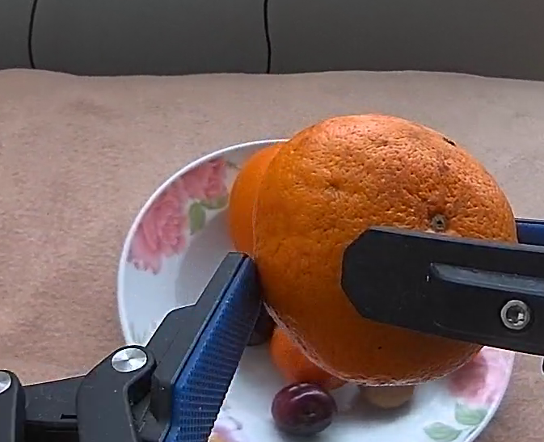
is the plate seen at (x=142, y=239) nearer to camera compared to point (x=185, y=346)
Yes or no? no
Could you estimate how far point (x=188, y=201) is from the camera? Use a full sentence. Measured from the camera, point (x=188, y=201) is 9.4 inches away.
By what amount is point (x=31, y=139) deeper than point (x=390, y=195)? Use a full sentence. Point (x=31, y=139) is more remote from the camera than point (x=390, y=195) by 6.6 inches.
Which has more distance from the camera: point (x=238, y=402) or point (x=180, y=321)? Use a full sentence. Of point (x=180, y=321) and point (x=238, y=402), the more remote from the camera is point (x=238, y=402).
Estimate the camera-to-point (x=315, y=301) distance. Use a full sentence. Point (x=315, y=301) appears at a camera distance of 4.3 inches.
